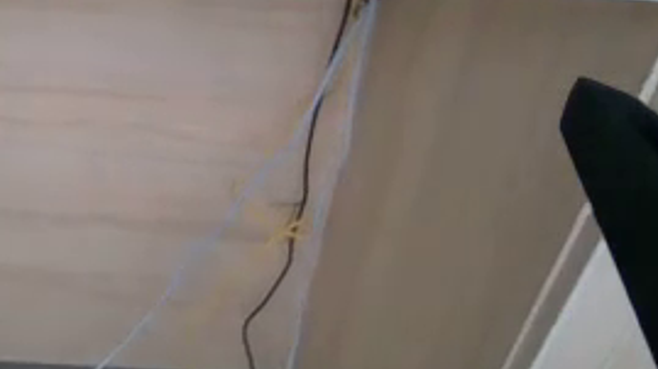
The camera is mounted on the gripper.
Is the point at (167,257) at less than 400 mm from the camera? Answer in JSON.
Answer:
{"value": false}
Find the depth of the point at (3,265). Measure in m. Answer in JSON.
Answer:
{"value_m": 1.018}
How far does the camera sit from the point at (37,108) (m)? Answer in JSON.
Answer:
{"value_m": 0.860}
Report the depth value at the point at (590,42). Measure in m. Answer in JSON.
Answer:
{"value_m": 0.436}
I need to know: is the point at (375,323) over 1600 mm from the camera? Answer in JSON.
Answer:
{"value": false}
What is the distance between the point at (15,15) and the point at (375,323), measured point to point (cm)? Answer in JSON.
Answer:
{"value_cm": 47.3}
